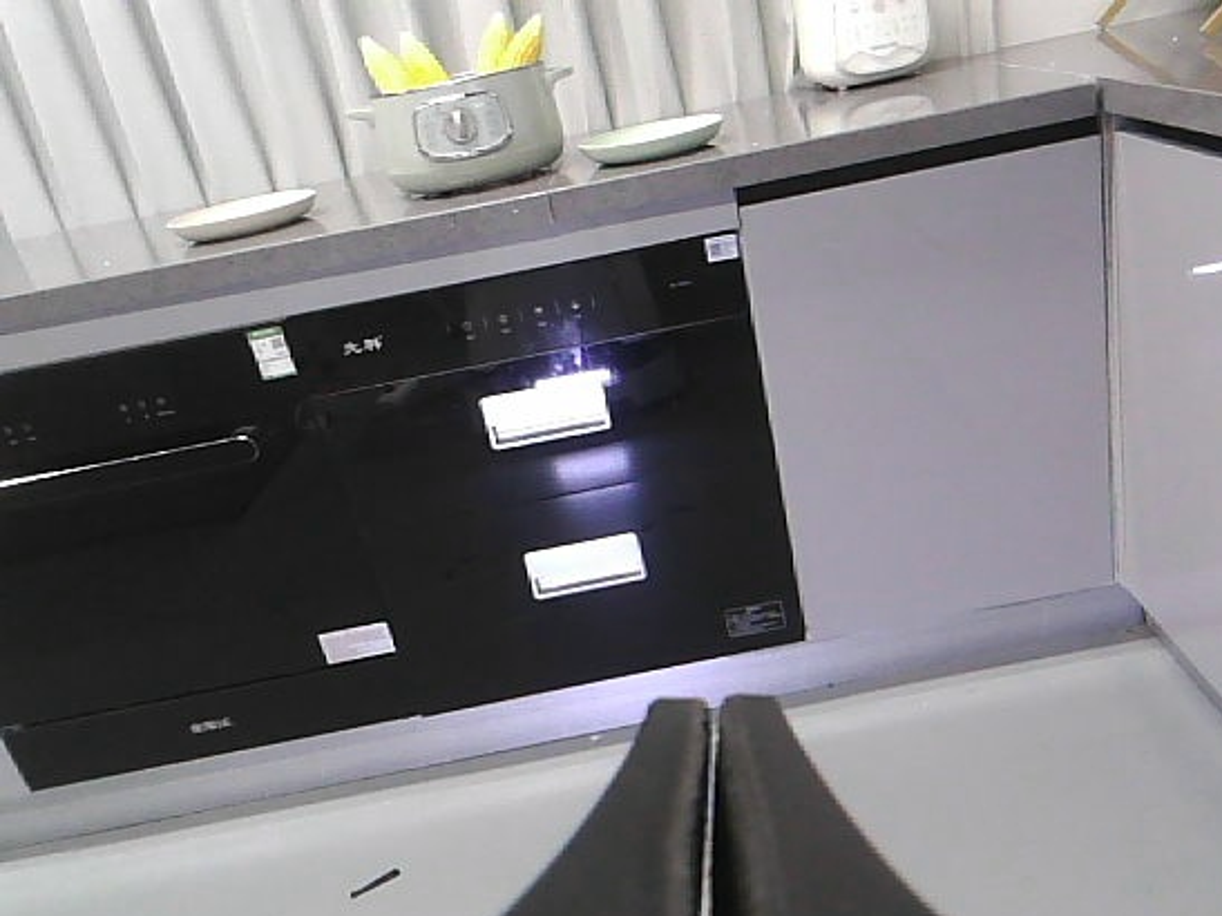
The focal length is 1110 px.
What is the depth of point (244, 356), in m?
1.42
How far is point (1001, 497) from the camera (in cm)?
158.9
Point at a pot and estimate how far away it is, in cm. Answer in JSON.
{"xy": [463, 132], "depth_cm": 140.1}
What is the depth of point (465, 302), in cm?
141.4
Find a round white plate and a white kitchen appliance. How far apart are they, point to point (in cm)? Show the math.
Round white plate: pixel (271, 211), depth ≈ 145.3 cm
White kitchen appliance: pixel (856, 43), depth ≈ 171.5 cm
Gap in the image plane ≈ 85.9 cm
Depth gap = 171.5 − 145.3 = 26.2 cm
Total distance = √(gap in the image plane² + depth gap²) = √(85.9² + 26.2²) = 89.8 cm
